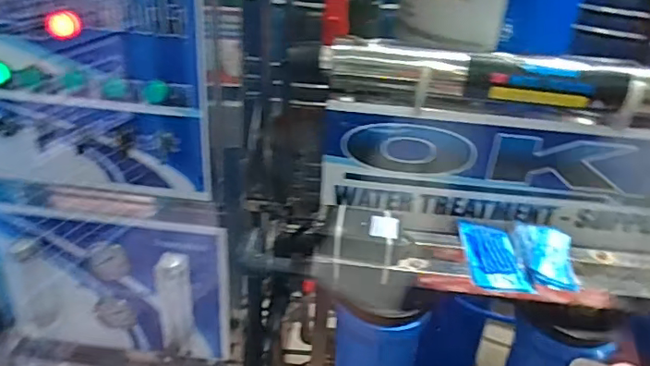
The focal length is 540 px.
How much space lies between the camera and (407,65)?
61.8 centimetres

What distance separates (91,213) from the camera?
76.4 centimetres

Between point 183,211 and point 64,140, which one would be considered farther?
point 183,211

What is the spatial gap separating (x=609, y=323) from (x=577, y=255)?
0.090 meters

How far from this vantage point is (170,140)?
0.691 m

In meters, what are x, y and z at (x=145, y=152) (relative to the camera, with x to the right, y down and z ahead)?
(-0.232, -0.039, 0.700)

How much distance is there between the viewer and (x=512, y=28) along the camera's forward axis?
74.0 cm

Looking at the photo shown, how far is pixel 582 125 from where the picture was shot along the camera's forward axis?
64.4cm

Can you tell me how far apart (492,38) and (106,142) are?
0.510m

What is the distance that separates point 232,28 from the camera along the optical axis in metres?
0.621

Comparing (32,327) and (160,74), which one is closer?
(160,74)

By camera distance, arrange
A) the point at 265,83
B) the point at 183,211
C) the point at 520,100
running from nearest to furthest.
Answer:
1. the point at 520,100
2. the point at 183,211
3. the point at 265,83

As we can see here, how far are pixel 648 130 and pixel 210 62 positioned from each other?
518 mm

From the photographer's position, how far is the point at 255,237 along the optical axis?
29.50 inches

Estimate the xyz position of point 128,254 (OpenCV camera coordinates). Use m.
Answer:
(-0.295, 0.108, 0.812)

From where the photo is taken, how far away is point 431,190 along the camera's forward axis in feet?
2.372

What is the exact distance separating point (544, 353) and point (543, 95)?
1.097ft

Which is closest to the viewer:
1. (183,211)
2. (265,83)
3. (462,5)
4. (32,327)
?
(462,5)

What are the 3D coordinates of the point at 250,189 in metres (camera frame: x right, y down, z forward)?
(-0.173, 0.016, 1.261)

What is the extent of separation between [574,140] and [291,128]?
0.708 metres

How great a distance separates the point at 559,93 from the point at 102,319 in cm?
73.5

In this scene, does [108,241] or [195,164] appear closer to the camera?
[195,164]

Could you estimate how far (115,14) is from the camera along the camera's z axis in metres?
0.622
